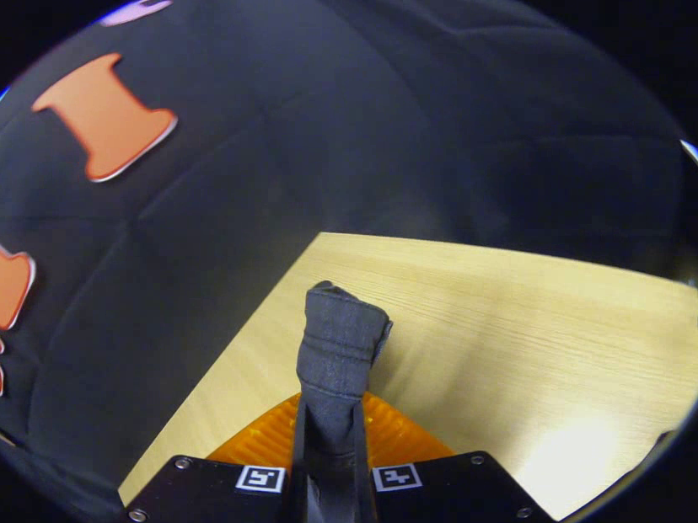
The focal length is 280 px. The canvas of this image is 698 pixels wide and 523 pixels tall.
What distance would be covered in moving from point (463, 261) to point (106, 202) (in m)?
0.407

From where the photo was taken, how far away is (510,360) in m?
0.189

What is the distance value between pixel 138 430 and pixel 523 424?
48.2 cm

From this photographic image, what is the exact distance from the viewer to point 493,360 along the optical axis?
19.8cm

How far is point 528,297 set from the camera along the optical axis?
0.220 metres

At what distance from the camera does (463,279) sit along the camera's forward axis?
28.0 centimetres

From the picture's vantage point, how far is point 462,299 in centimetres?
26.3

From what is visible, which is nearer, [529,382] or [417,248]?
[529,382]

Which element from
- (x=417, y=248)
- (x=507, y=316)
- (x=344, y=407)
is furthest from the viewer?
(x=417, y=248)

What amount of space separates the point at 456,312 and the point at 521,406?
0.128 metres

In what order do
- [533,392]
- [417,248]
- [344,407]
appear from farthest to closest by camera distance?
[417,248] → [533,392] → [344,407]

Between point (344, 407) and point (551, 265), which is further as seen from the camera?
point (551, 265)

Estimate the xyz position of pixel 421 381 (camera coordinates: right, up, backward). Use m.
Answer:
(0.069, -0.123, -0.219)

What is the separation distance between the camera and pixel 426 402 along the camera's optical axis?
0.200 m

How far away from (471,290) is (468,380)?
108 millimetres

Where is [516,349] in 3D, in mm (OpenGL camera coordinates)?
(150, -82, -193)

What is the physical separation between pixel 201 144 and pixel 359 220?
12.09 inches

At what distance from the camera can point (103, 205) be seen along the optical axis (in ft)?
0.629

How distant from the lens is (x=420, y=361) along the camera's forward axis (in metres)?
0.236

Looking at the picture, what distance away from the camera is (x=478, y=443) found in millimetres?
148

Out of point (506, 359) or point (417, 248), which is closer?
point (506, 359)

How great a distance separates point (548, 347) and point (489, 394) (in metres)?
0.070

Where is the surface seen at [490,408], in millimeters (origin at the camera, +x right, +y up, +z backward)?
(119, -131, -167)
